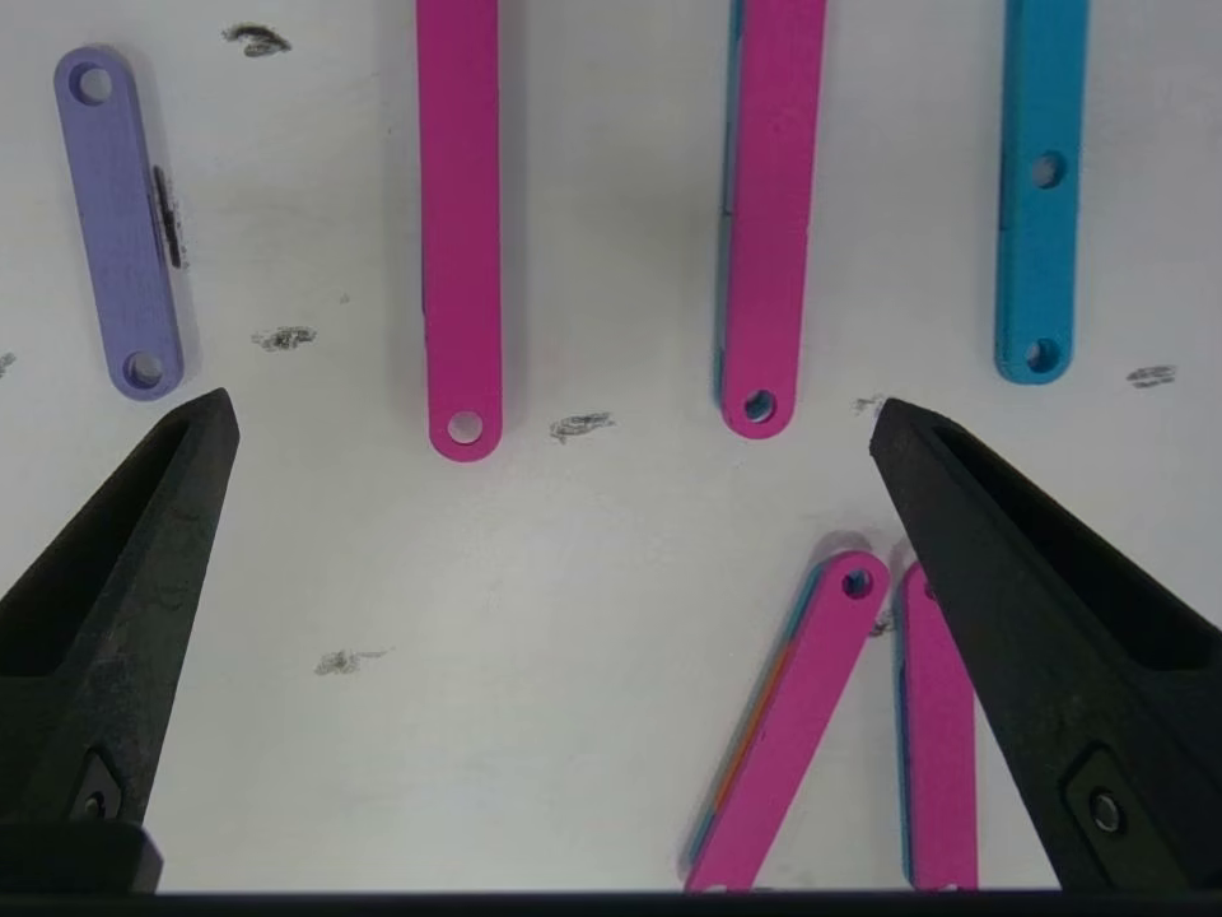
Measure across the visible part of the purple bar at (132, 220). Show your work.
Actual size ≈ 2.0 cm
Edge pixels: (81, 230), (160, 215)
Size in pixels = sqrt((160 - 81)^2 + (230 - 215)^2) = 80 px
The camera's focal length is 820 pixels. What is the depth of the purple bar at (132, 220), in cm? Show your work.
Distance from the camera = focal length * actual size / size in pixels = 820 * 2.0 / 80 = 20.5 cm
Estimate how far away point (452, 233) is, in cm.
21.0
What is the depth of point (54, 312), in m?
0.220
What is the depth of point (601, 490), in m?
0.241
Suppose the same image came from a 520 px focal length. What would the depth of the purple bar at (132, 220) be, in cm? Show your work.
Distance from the camera = focal length * actual size / size in pixels = 520 * 2.0 / 80 = 13.0 cm
